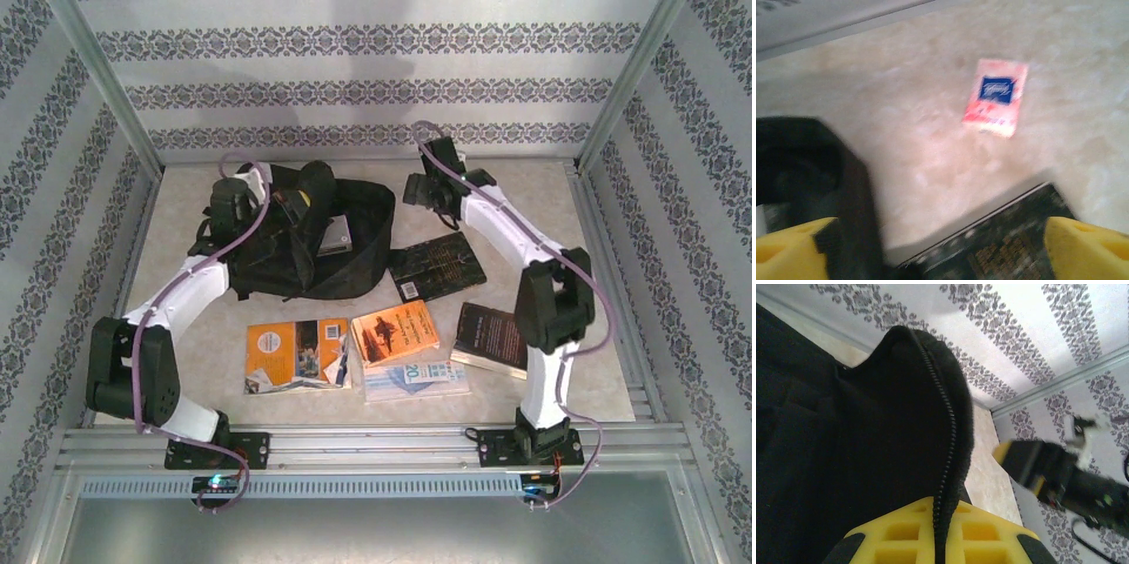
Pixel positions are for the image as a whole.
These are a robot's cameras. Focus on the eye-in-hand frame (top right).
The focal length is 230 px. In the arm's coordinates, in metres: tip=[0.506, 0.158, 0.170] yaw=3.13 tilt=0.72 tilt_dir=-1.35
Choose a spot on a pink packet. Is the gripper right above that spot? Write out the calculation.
Pink packet: at (995, 96)
Going straight down, the gripper lands at: (972, 210)
Offset right in the image ≈ 0.030 m
Offset up in the image ≈ 0.112 m
Image right, in the arm's axes = (cos(yaw), sin(yaw)) = (cos(3.13), sin(3.13)) = (-1.000, 0.012)
Image up, in the arm's axes = (-sin(yaw), cos(yaw)) = (-0.012, -1.000)
Move = offset right × image right + offset up × image up = 0.030 × (-1.000, 0.012) + 0.112 × (-0.012, -1.000) = (-0.031, -0.112) m
Target = tip + move = (0.506, 0.158) + (-0.031, -0.112) = (0.475, 0.046) m
Distance to move = √((-0.031)² + (-0.112)²) = 0.116 m
Lined up (within 0.02 m)? 0.116 ≥ 0.02, so no
